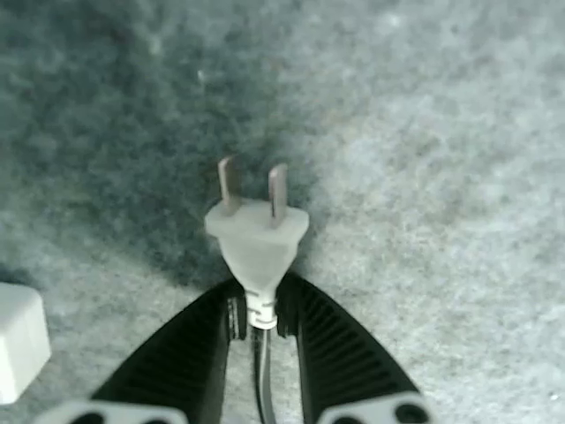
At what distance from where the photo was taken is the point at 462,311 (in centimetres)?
11.9

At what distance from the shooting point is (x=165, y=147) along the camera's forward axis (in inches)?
3.76

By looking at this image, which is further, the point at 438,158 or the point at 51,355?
the point at 51,355

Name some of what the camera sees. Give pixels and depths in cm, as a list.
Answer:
- white block [17,340]: 10.7 cm
- white two-prong plug [257,234]: 9.6 cm

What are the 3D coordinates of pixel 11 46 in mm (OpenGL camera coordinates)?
(-60, 36, -85)

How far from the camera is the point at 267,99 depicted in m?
0.090

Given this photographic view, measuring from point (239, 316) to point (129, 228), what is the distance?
38 millimetres

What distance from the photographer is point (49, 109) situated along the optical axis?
0.092 metres

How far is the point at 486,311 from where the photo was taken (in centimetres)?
11.9

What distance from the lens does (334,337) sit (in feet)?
0.318

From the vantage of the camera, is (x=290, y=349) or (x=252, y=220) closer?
(x=252, y=220)

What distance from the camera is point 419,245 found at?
10.8 centimetres

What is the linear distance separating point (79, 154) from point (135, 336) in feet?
0.196

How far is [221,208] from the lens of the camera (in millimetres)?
102

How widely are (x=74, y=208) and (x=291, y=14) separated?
7.2cm

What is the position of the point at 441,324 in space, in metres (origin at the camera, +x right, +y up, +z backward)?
(0.045, -0.034, -0.121)

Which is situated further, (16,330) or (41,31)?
(16,330)

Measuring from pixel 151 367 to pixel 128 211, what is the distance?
4.0cm
